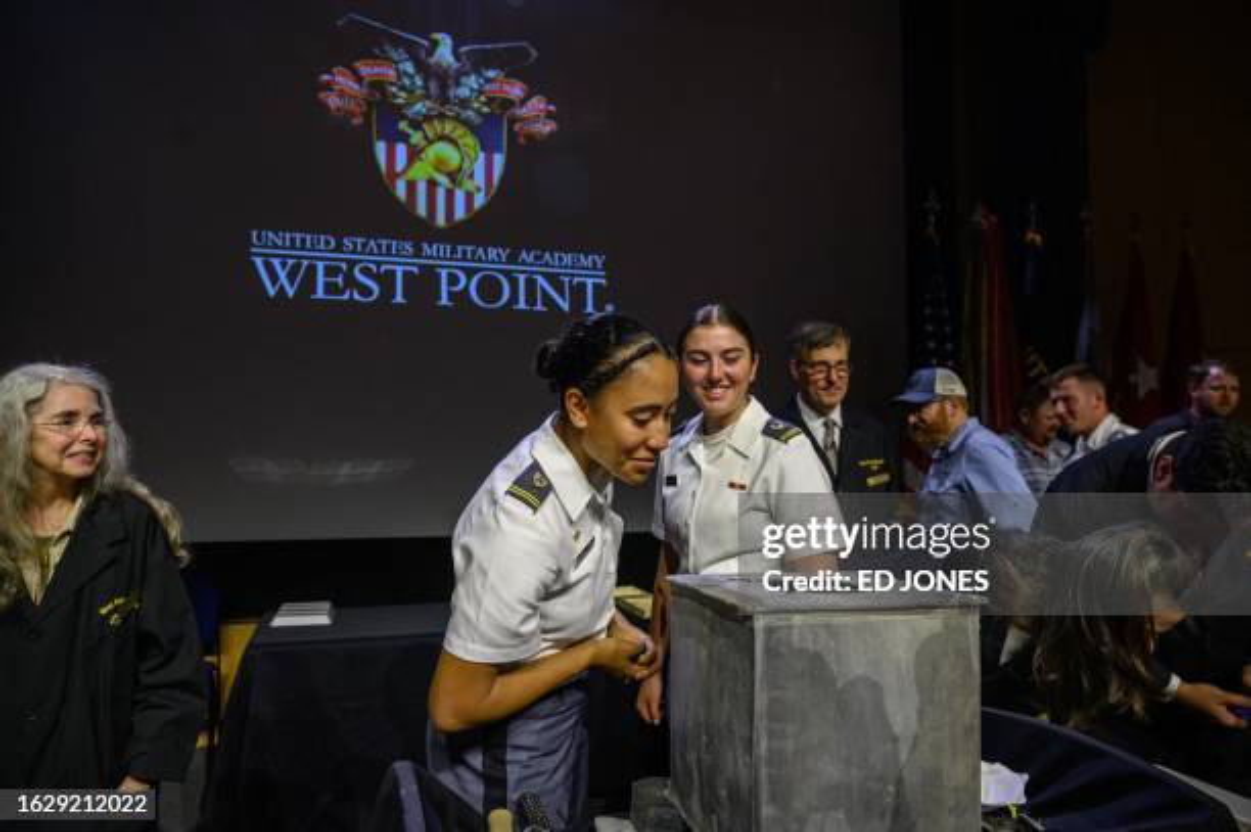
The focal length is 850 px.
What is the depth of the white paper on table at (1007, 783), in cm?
100.0
